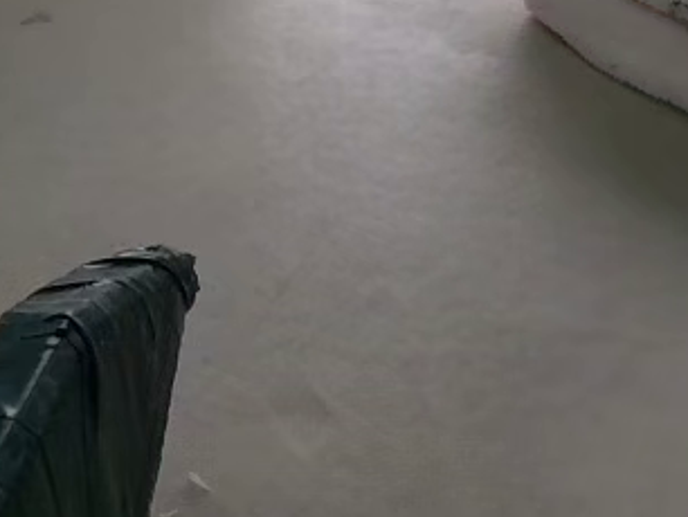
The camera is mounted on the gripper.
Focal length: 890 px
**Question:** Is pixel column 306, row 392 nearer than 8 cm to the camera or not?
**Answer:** No

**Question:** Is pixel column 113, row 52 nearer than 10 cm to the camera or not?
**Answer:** No

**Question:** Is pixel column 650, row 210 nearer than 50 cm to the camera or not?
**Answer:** Yes

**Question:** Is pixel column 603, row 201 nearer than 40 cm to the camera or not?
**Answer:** Yes

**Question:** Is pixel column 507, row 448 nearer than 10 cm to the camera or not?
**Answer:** No

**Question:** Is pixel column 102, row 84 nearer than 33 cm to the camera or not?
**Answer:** Yes

